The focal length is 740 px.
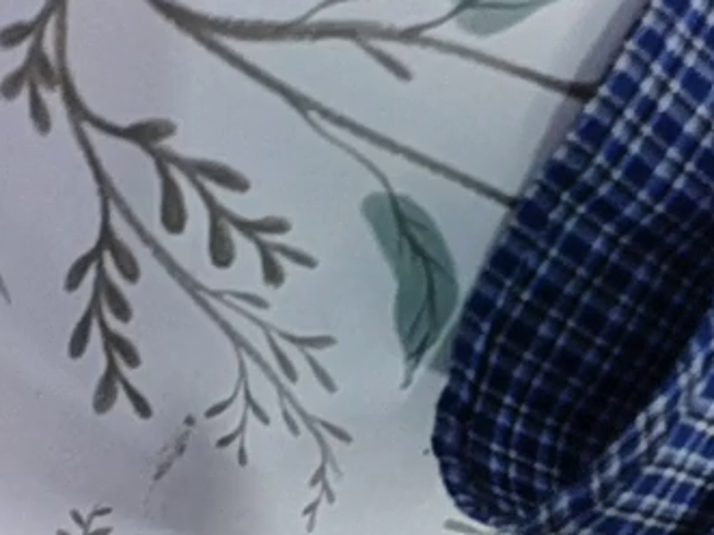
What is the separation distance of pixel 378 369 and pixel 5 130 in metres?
0.06

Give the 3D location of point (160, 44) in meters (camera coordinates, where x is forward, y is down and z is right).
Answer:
(0.083, -0.026, -0.024)

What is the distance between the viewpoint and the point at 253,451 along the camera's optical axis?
0.336 feet

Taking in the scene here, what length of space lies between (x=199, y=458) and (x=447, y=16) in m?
0.07

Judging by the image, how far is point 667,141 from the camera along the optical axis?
91 millimetres

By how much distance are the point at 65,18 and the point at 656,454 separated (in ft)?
0.29

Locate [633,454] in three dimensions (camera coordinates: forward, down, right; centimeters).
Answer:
(8.4, 2.3, 3.4)

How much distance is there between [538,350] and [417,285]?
1.9 cm

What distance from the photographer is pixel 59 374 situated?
93mm

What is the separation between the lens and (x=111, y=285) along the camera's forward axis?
0.298ft

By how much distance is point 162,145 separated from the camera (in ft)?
0.28

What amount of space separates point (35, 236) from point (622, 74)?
0.08m

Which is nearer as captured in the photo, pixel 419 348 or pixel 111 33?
pixel 111 33

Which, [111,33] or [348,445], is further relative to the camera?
[348,445]

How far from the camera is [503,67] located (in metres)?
0.09

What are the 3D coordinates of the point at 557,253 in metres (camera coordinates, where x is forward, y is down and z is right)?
(0.096, -0.002, 0.027)

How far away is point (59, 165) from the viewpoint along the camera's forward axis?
0.09 metres

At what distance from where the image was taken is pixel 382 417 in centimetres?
10.4

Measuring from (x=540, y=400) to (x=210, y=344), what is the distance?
46 millimetres

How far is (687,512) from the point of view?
88mm
